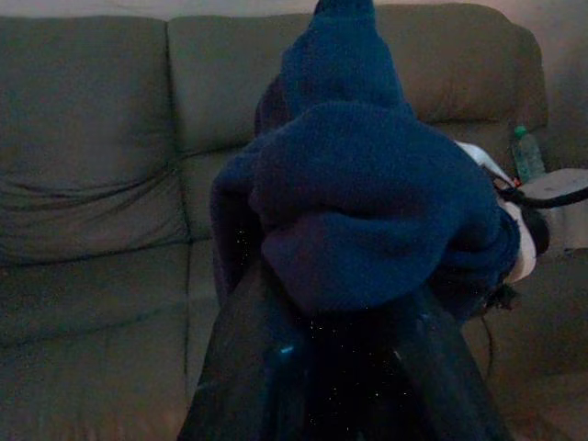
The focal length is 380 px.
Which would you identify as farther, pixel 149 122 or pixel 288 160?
pixel 149 122

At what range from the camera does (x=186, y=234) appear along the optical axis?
0.95m

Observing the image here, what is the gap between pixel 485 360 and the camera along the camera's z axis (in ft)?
2.28

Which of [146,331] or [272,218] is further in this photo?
[146,331]

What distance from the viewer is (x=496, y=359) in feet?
2.29

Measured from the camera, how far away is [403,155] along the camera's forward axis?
61mm

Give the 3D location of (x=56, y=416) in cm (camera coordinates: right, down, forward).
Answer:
(-34.0, 27.7, 52.4)

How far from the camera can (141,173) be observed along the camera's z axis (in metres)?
0.92

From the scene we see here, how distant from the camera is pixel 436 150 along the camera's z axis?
0.07 metres

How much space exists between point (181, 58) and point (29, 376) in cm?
73.8

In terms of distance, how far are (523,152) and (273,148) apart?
1.28 m

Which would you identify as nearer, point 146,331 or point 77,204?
point 146,331

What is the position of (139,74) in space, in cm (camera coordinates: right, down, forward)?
(-37.7, -34.7, 88.4)

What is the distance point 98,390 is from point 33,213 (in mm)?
495

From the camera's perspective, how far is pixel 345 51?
85 millimetres

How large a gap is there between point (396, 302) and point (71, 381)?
2.134 ft

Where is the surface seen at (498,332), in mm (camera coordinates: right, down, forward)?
(378, 210, 700)

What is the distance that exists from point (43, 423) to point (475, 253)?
2.127ft

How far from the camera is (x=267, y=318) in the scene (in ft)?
0.20

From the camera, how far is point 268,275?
0.233 ft

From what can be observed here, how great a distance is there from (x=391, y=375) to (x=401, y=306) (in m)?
0.01

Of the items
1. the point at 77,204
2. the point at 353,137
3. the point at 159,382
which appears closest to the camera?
the point at 353,137

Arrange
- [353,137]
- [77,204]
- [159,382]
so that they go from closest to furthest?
1. [353,137]
2. [159,382]
3. [77,204]
